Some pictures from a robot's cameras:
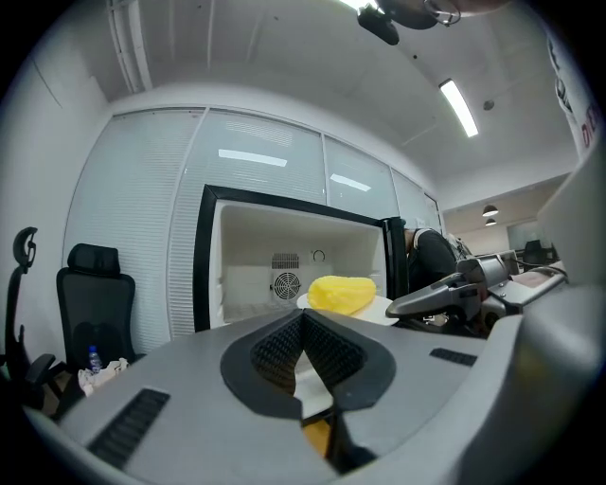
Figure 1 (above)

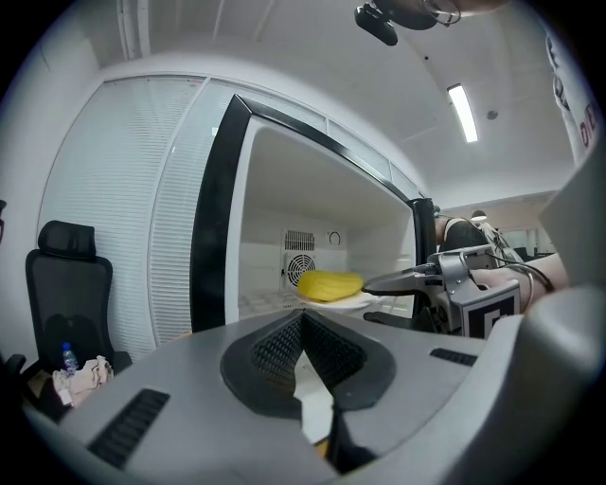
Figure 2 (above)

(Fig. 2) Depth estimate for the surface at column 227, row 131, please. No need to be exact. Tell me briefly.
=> I'd say 8 cm.
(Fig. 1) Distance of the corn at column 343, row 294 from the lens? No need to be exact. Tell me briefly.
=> Looks like 17 cm.
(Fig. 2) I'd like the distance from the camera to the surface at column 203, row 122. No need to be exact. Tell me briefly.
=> 63 cm, roughly.
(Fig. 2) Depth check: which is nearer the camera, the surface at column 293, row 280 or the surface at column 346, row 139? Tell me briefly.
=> the surface at column 293, row 280
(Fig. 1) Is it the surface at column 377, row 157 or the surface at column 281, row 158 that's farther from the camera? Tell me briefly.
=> The surface at column 377, row 157 is farther.
